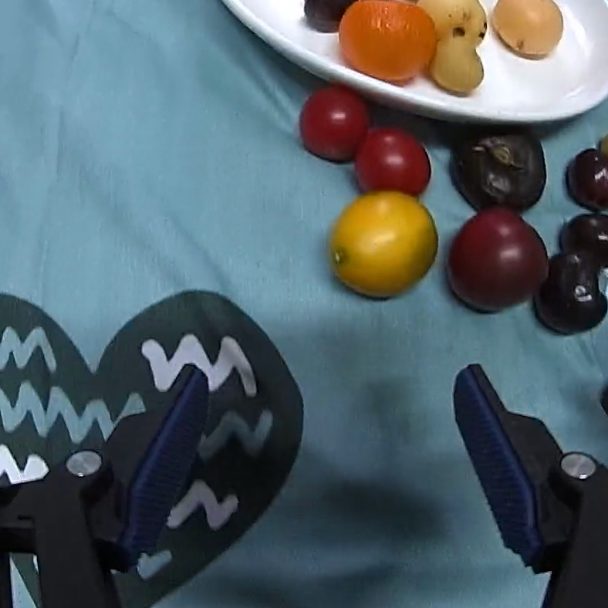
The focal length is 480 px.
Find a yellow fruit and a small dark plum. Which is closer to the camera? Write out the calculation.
Yellow fruit: at (381, 242), depth ≈ 15.8 cm
Small dark plum: at (329, 0), depth ≈ 21.0 cm
Compare the depths: 15.8 < 21.0
Closer: yellow fruit
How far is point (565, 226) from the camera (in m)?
0.20
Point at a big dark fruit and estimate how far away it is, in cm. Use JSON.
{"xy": [498, 170], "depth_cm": 19.3}
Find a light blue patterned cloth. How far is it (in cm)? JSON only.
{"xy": [59, 161], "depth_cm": 18.1}
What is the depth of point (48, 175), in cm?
17.8
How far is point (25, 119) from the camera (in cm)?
18.6
